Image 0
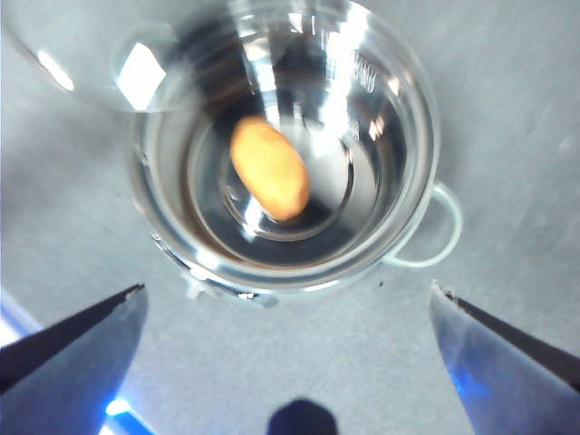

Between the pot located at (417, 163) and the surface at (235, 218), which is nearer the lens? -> pot located at (417, 163)
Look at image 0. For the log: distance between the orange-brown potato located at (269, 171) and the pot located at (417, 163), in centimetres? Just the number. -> 11.8
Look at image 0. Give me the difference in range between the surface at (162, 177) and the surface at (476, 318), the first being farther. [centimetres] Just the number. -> 22.4
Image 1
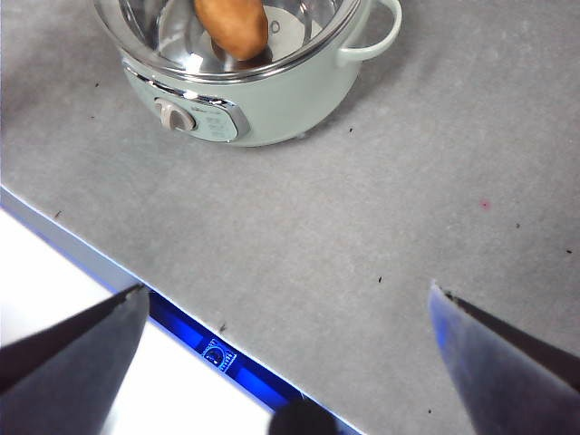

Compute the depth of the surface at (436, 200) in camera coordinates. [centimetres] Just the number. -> 42.7
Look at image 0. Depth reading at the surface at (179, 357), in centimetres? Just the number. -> 41.7
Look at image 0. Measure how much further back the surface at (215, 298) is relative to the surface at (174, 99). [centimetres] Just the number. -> 7.1
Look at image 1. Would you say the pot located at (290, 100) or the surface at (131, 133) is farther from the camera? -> surface at (131, 133)
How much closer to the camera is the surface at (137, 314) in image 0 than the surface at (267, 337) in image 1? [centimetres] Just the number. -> 29.3
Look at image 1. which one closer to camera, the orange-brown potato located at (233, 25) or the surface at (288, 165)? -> orange-brown potato located at (233, 25)
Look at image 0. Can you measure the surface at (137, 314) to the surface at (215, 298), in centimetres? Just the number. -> 33.0
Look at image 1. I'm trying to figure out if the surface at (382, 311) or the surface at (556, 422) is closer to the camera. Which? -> surface at (556, 422)
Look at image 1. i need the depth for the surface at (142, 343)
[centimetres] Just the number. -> 40.8
